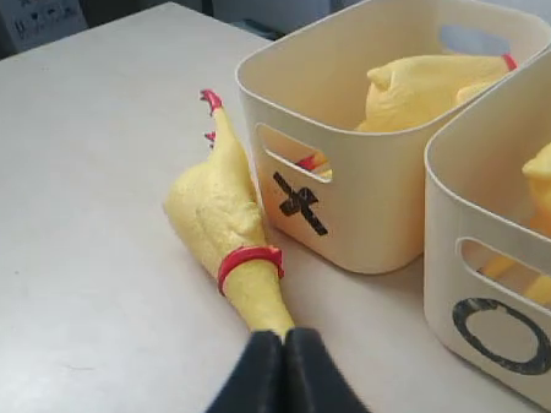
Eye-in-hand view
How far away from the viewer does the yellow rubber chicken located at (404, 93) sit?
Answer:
488 mm.
